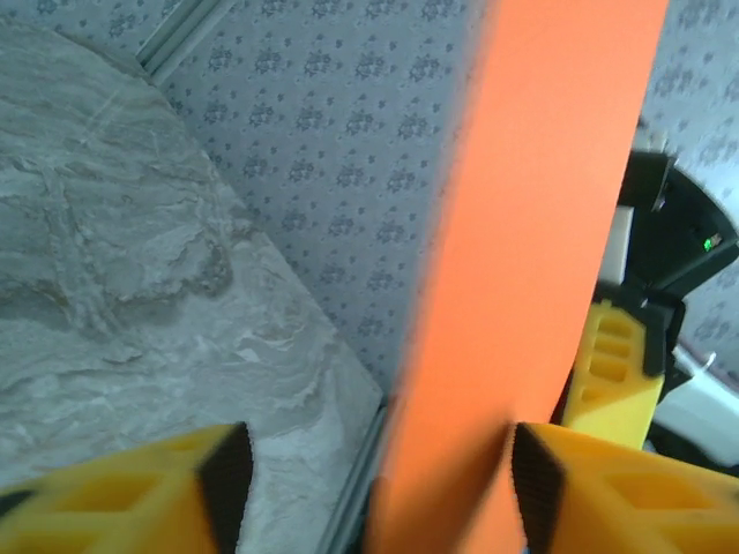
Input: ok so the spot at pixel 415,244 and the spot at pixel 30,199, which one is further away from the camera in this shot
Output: spot at pixel 415,244
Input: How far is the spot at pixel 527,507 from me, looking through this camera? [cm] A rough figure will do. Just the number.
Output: 8
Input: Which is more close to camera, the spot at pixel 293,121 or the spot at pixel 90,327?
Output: spot at pixel 90,327
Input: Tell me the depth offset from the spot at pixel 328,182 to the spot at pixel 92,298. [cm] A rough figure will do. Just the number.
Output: -35
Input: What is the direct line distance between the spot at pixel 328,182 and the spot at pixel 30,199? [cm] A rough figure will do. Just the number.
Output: 43
